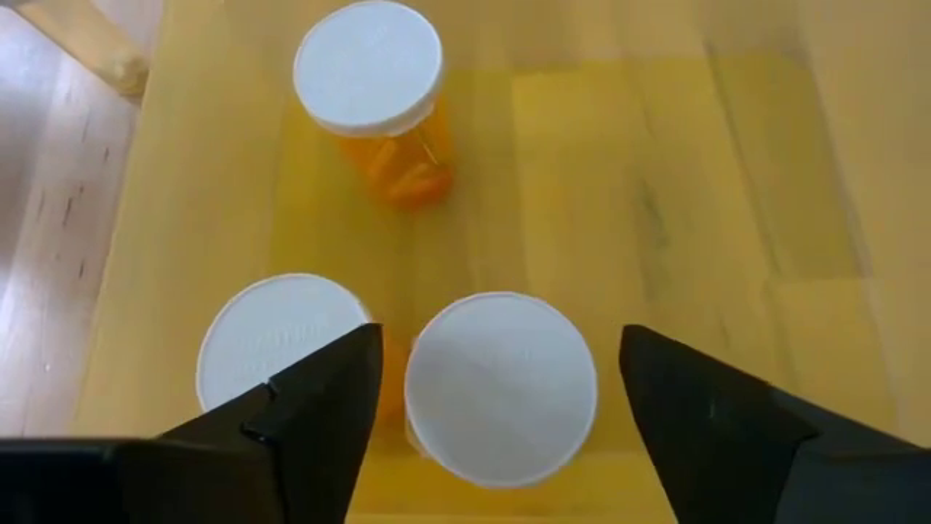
Compute the left/right, up/down and forward/back components of the move to the smaller cap at [293, 312], in the hand frame. Measure in cm. Roughly is fine. Answer: left: 5 / up: 1 / forward: 0
Where is the orange bottle at [370, 53] relative to my fingertips, in my own frame, in cm? Roughly is fine. Answer: left: 4 / up: 7 / forward: 5
